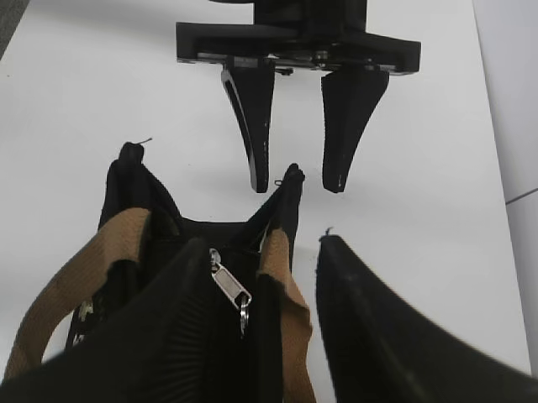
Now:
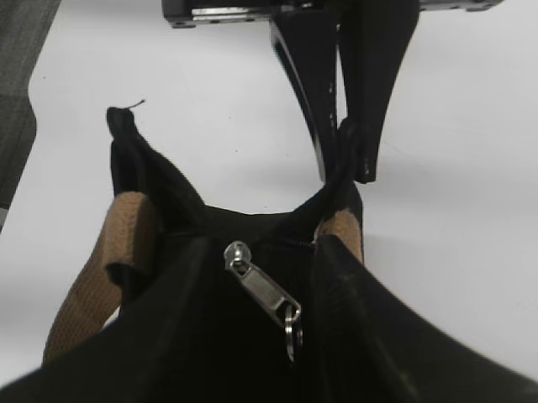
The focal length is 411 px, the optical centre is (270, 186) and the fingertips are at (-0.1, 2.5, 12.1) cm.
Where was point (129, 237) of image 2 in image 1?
[137, 241]
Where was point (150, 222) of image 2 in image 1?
[147, 230]
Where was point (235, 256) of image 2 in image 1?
[211, 259]
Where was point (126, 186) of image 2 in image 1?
[125, 202]
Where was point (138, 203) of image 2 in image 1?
[144, 217]
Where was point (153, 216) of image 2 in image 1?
[148, 226]
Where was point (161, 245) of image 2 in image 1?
[153, 248]
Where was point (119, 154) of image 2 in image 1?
[118, 174]
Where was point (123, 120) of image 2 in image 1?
[136, 153]
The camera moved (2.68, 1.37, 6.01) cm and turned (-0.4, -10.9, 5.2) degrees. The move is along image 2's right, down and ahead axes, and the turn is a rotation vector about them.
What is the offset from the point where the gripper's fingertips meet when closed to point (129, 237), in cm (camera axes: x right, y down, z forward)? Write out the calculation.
Match in image 1: (137, 241)
Lens distortion: small
Corrected for the turn = (137, 241) rotated by (0.4, 10.9, -5.2) degrees = (224, 244)
Disparity in x = 224 − 129 = 95 px
Pixels from centre = 224 − 270 = -46 px
Depth = (focal length × move right − pixels from centre × move ahead) ÷ disparity = (411 × 2.68 − (-46) × 6.01) ÷ 95 = (1101.48 − (-276.46)) ÷ 95 = 1377.94 ÷ 95 = 14.5 cm
Right of the camera = (x − centre x) × depth ÷ focal length = (129 − 270) × 14.5 ÷ 411 = -5.0 cm
Down from the camera = (y − centre y) × depth ÷ focal length = (237 − 186) × 14.5 ÷ 411 = 1.8 cm
From the fingertips = (right, down, depth) − fingertips = (-5.0, 1.8, 14.5) − (-0.1, 2.5, 12.1) = (-4.9, -0.7, 2.4) cm
Between the fingers? no
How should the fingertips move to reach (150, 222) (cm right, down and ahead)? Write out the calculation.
Match in image 1: (147, 230)
Lens distortion: small
Corrected for the turn = (147, 230) rotated by (0.4, 10.9, -5.2) degrees = (233, 233)
Disparity in x = 233 − 150 = 83 px
Pixels from centre = 233 − 270 = -37 px
Depth = (focal length × move right − pixels from centre × move ahead) ÷ disparity = (411 × 2.68 − (-37) × 6.01) ÷ 83 = (1101.48 − (-222.37)) ÷ 83 = 1323.85 ÷ 83 = 15.9 cm
Right of the camera = (x − centre x) × depth ÷ focal length = (150 − 270) × 15.9 ÷ 411 = -4.6 cm
Down from the camera = (y − centre y) × depth ÷ focal length = (222 − 186) × 15.9 ÷ 411 = 1.4 cm
From the fingertips = (right, down, depth) − fingertips = (-4.6, 1.4, 15.9) − (-0.1, 2.5, 12.1) = (-4.5, -1.1, 3.8) cm
Between the fingers? no
